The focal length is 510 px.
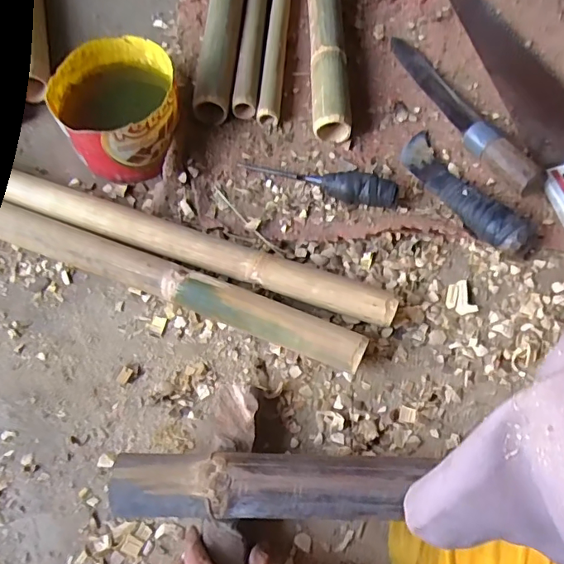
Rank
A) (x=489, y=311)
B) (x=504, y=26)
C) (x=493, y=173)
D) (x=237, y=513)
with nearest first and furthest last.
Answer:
1. (x=237, y=513)
2. (x=489, y=311)
3. (x=493, y=173)
4. (x=504, y=26)

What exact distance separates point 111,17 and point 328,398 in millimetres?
684

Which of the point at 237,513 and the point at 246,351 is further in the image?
the point at 246,351

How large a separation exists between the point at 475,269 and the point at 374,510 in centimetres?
30.1

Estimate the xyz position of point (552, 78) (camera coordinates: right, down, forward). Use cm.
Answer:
(36.6, -27.5, 69.3)

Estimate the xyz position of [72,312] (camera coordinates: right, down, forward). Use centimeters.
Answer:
(-23.6, 3.4, 57.6)

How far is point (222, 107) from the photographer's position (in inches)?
25.70

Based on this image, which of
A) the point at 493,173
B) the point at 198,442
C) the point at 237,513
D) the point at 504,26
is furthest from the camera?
the point at 504,26

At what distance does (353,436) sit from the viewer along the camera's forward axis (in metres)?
0.51

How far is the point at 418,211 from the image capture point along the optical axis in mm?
624

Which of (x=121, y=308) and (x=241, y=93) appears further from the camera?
(x=241, y=93)

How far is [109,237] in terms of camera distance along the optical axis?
58.6 centimetres

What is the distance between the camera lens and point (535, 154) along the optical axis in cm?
63.2

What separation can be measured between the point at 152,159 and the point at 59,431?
1.081 feet

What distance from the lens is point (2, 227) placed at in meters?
0.58

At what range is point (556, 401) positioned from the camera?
5.81 inches

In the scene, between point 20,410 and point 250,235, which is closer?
point 20,410

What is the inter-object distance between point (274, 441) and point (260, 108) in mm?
414

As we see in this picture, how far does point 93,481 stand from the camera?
1.626ft

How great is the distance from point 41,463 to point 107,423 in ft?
0.23

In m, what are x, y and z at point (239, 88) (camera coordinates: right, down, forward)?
(-0.055, -0.251, 0.662)

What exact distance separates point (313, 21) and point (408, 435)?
0.56 m

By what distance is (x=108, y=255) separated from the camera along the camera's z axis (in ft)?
1.83
